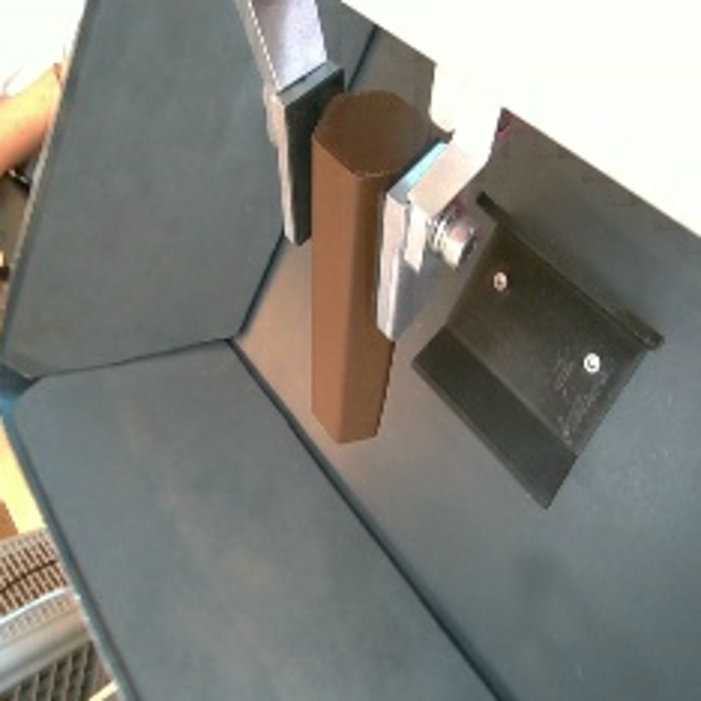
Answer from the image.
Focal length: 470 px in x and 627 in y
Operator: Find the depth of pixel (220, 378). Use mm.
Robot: approximately 470 millimetres
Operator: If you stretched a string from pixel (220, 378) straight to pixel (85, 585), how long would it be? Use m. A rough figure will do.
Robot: approximately 0.18 metres
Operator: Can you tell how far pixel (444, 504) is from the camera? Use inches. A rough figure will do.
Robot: approximately 15 inches
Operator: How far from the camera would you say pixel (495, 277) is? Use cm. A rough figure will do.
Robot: approximately 35 centimetres
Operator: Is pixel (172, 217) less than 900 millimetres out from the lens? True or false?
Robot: true
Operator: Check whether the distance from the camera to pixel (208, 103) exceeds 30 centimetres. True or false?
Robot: true
